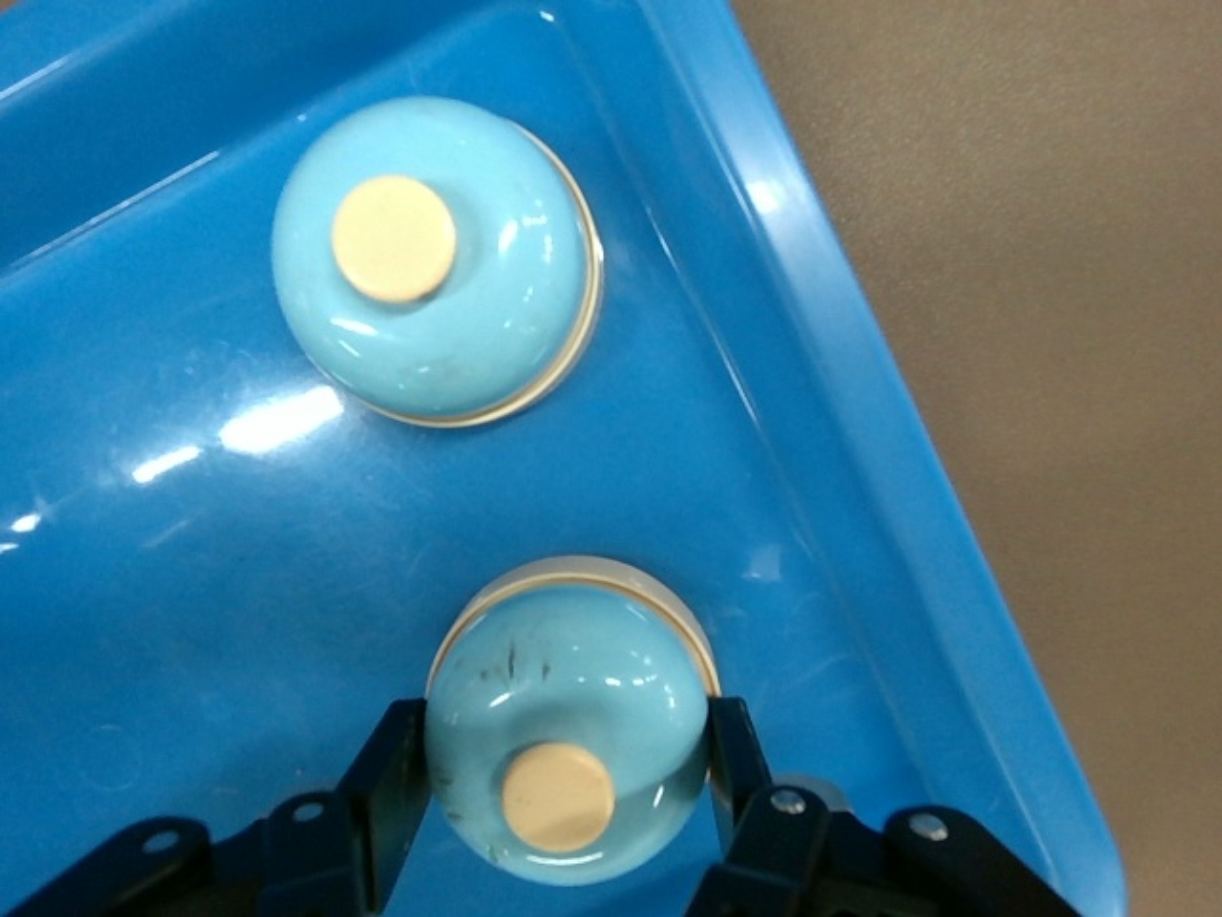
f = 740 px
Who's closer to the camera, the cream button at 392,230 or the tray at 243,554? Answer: The cream button is nearer.
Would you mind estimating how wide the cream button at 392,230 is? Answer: Close to 0.8 inches.
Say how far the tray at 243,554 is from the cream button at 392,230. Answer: About 3.6 inches apart.
